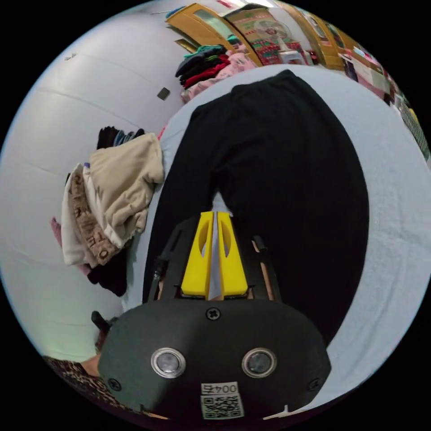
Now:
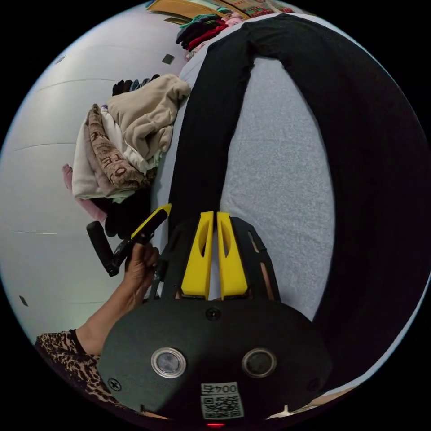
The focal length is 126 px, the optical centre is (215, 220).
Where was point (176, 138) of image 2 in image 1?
[147, 227]
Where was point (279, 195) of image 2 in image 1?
hidden
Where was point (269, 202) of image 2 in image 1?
hidden
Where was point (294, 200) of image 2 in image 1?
hidden
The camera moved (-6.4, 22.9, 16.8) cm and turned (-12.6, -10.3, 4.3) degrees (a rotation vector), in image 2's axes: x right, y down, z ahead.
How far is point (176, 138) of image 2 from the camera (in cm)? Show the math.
In image 1: (147, 227)
Lens distortion: too large to triangulate
Estimated depth ≈ 39.9 cm
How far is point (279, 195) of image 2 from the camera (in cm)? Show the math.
In image 1: hidden, so can't triangulate
Estimated depth ≈ 16.8 cm
